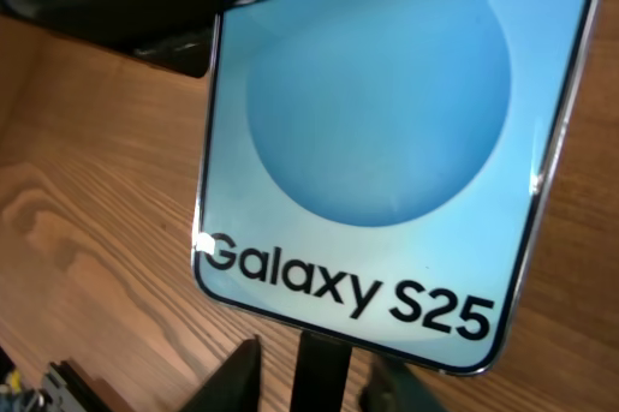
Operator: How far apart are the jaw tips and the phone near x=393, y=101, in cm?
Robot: 6.2 cm
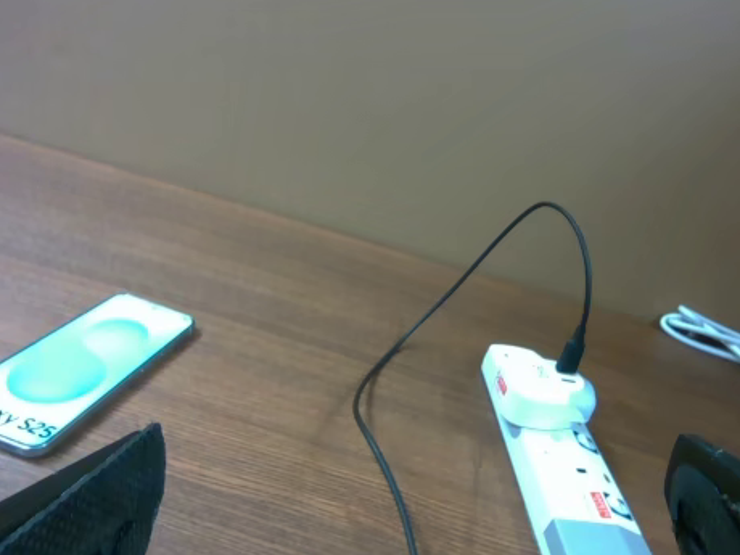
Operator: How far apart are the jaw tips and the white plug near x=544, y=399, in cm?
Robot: 28.6 cm
